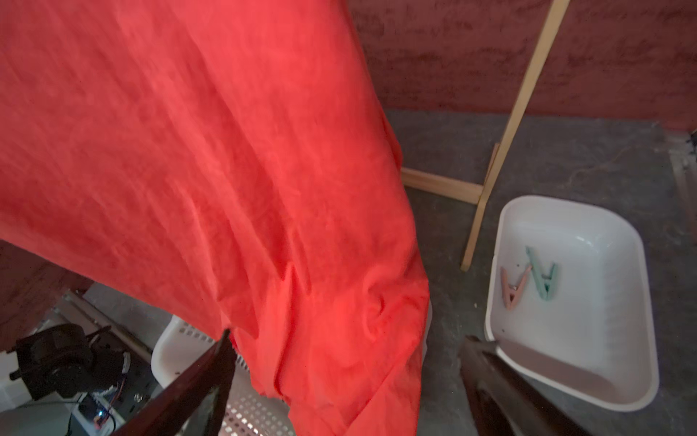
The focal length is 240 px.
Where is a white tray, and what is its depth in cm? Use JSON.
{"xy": [579, 341], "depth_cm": 33.7}
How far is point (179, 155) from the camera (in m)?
0.17
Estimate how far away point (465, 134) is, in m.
0.57
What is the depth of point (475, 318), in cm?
38.2
